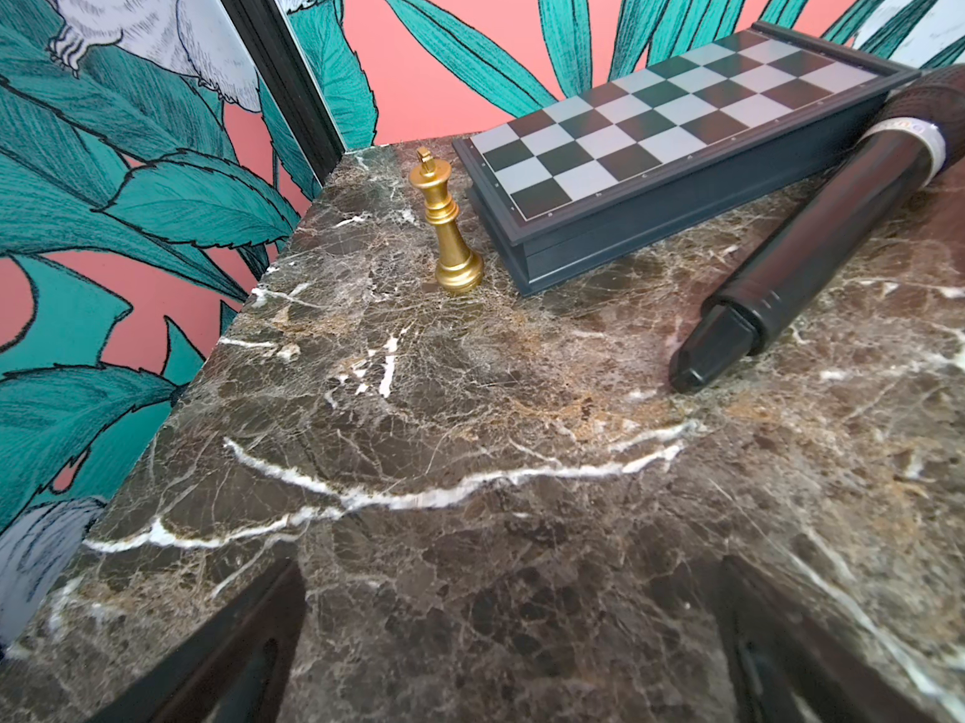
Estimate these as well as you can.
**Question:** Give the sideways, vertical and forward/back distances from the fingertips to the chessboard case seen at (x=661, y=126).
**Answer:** 0.096m to the right / 0.082m up / 0.222m forward.

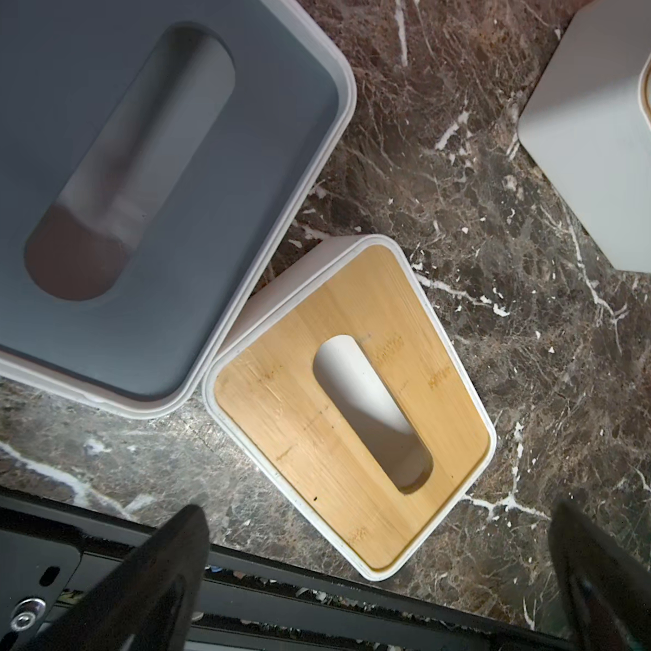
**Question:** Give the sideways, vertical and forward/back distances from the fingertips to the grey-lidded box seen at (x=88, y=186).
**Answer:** 0.112m to the left / 0.066m up / 0.087m forward.

